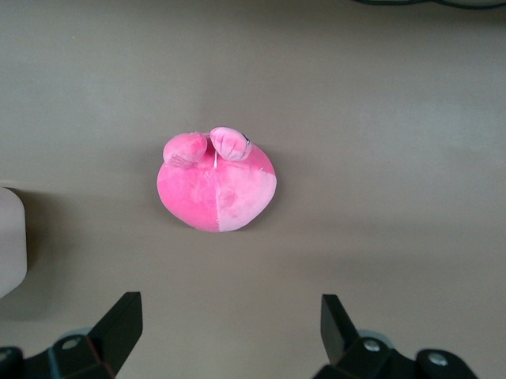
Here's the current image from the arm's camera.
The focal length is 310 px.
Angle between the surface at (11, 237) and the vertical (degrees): 10
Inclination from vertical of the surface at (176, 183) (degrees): 56
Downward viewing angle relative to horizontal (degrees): 83
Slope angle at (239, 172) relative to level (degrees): 30
